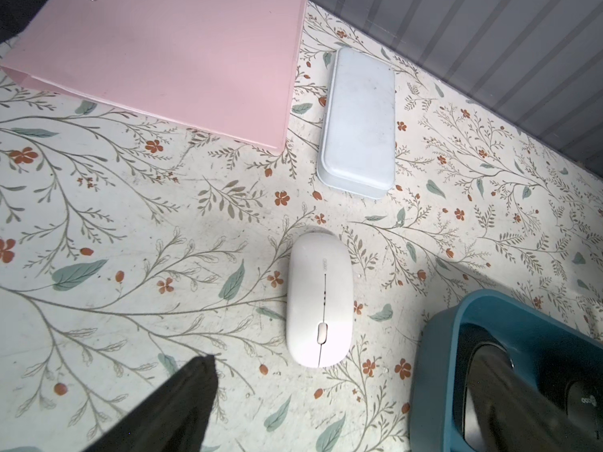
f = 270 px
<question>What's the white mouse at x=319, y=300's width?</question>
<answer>roughly 5.8 cm</answer>
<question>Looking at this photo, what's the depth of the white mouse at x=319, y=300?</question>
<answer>roughly 22.7 cm</answer>
